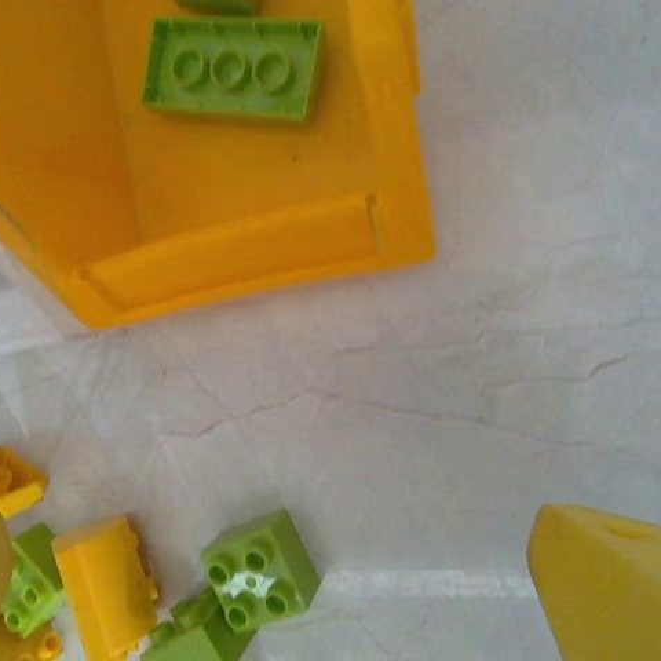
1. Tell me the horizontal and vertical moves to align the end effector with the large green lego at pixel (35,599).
9.7 cm to the left, 12.9 cm down
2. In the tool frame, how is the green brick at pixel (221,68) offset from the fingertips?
1.6 cm to the left, 7.2 cm up, 14.4 cm forward
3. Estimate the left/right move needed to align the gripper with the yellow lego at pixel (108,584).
5.9 cm to the left
